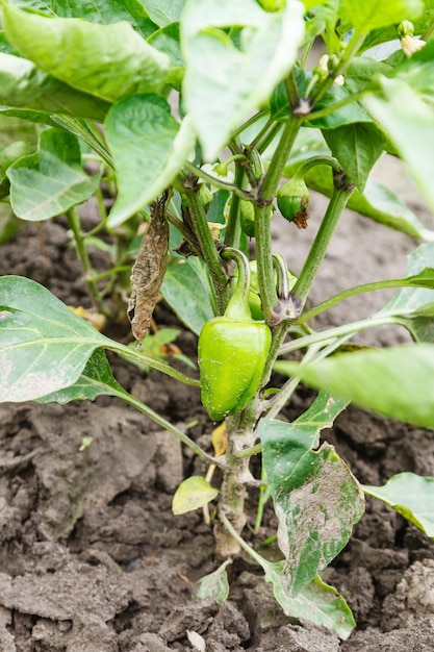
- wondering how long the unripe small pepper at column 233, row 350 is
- My estimate is 3.8 inches.
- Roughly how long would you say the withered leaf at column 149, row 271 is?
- I'd put the withered leaf at column 149, row 271 at 3.6 inches.
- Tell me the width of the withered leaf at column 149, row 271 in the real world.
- My estimate is 0.7 inches.
